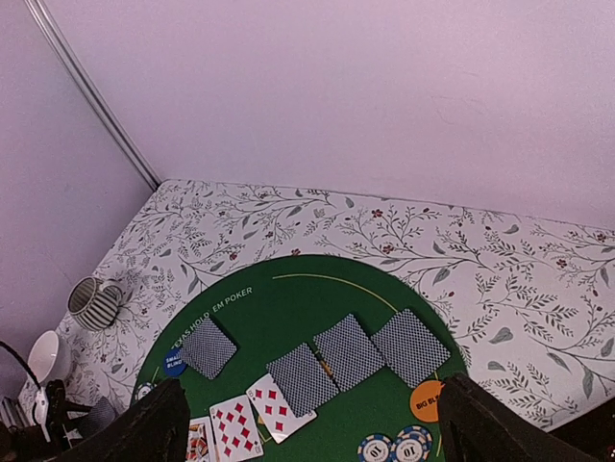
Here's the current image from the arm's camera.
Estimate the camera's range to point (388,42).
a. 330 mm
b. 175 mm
a. 330 mm
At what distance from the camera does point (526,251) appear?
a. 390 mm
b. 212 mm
a. 390 mm
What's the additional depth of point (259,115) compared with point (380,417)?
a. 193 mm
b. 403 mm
a. 193 mm
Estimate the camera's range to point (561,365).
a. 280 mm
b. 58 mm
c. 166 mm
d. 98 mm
a. 280 mm
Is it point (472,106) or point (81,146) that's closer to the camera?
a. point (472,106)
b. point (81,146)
a. point (472,106)
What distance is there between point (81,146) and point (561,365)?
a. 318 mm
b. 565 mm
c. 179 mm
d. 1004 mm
d. 1004 mm
